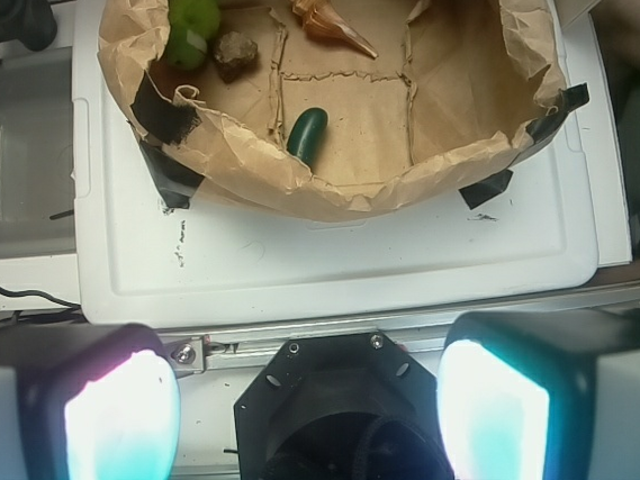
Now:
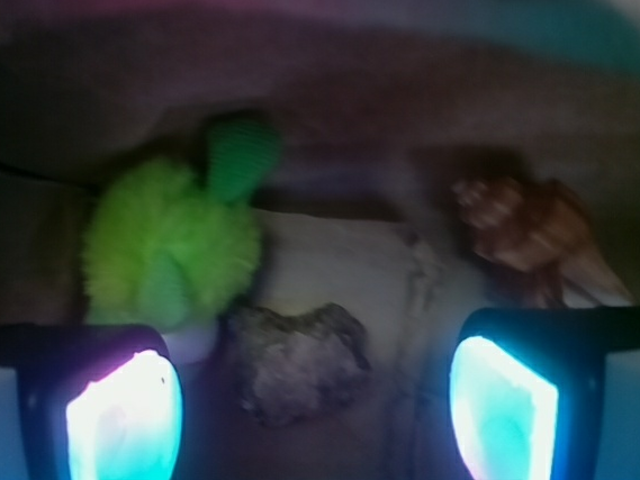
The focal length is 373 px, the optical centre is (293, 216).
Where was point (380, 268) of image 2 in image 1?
[264, 28]
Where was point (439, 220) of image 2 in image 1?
[284, 10]
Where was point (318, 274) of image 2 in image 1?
[241, 32]
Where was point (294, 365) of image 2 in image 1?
[231, 41]
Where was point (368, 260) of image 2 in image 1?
[259, 25]
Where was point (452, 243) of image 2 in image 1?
[290, 17]
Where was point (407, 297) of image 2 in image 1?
[274, 37]
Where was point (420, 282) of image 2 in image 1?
[278, 32]
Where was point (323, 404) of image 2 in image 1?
[241, 53]
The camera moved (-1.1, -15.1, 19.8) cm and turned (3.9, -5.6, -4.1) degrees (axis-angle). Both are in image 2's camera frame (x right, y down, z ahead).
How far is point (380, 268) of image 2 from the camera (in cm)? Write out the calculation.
Match in image 1: (264, 28)
Lens distortion: small
With the camera's turn undone = (264, 28) rotated by (-3.9, 5.6, 4.1) degrees = (313, 59)
Parallax in y = 59 - 268 = -209 px
Pixels from centre = 59 - 216 = -157 px
Depth = (focal length · move down - pixels from centre · move ahead) / parallax = (373 · (-15.1) - (-157) · 19.8) / (-209) = (-5632.3 - (-3108.6)) / (-209) = -2523.7 / (-209) = 12.1 cm
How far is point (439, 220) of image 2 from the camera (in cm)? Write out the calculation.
Match in image 1: (284, 10)
Lens distortion: small
With the camera's turn undone = (284, 10) rotated by (-3.9, 5.6, 4.1) degrees = (334, 42)
Parallax in y = 42 - 220 = -178 px
Pixels from centre = 42 - 216 = -174 px
Depth = (focal length · move down - pixels from centre · move ahead) / parallax = (373 · (-15.1) - (-174) · 19.8) / (-178) = (-5632.3 - (-3445.2)) / (-178) = -2187.1 / (-178) = 12.3 cm
